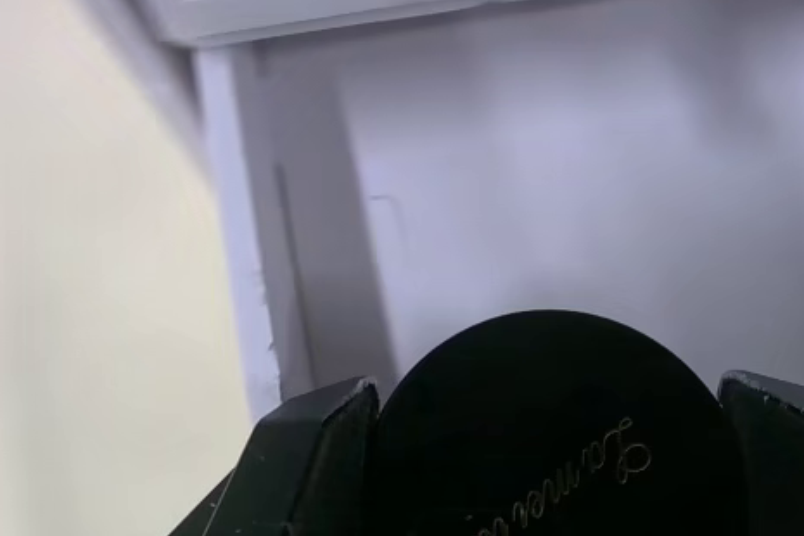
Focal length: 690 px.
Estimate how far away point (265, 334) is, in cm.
11.2
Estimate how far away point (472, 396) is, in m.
0.088
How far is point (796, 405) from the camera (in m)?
0.074
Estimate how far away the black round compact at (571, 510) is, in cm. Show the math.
Physical span ≈ 4.7 cm
Edge pixels: (367, 510), (744, 510)
Span in the image = 744 - 367 = 377 px
Depth = focal length · physical span / span in the image = 690 · 4.7 / 377 = 8.6 cm
